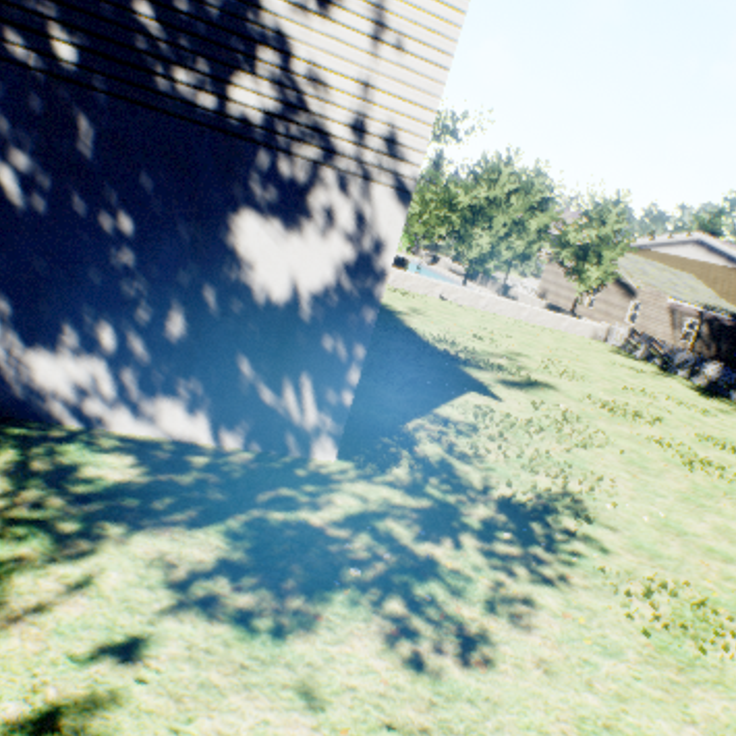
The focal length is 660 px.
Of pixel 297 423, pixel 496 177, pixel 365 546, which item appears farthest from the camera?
pixel 496 177

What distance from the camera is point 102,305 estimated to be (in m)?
7.52

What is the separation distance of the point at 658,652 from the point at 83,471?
19.0 feet

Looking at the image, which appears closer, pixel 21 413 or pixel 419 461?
pixel 21 413

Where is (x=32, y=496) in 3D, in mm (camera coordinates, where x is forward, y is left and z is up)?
(6265, 2829, -1078)

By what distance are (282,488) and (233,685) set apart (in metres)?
3.08

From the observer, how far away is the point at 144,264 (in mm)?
7483

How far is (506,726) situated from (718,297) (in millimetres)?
49806

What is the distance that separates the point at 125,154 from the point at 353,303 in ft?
9.55

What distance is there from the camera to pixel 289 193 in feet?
24.9

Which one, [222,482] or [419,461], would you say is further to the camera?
[419,461]

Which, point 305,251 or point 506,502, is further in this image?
point 506,502

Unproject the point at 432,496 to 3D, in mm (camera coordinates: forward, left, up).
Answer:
(8445, -856, -1599)

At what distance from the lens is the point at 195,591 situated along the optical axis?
5.50 meters

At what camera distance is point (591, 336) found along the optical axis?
34836mm

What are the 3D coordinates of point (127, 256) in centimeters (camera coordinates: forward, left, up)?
(742, 250, 122)

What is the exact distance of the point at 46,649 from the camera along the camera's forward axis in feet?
15.1

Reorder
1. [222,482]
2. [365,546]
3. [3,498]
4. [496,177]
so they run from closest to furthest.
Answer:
1. [3,498]
2. [365,546]
3. [222,482]
4. [496,177]

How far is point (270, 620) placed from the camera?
17.6ft

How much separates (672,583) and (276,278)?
19.5 ft

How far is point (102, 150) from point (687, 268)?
5283cm

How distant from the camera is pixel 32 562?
5391 mm

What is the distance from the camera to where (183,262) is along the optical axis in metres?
7.57
